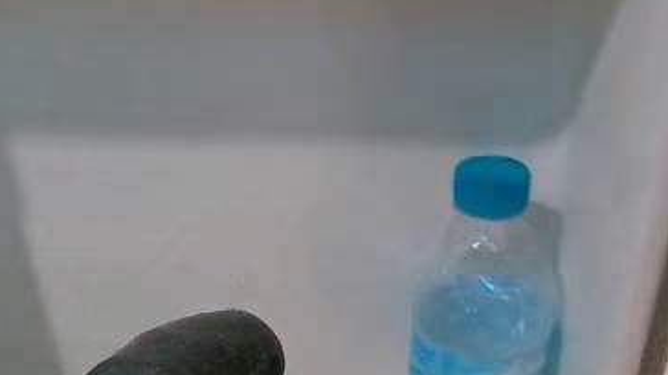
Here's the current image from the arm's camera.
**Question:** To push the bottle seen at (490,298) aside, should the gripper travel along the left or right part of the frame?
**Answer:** right

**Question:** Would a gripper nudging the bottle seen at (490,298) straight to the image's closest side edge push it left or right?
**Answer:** right

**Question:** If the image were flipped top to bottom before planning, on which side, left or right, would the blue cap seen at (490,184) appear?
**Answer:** right

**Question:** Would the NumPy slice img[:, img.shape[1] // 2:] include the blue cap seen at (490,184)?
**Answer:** yes

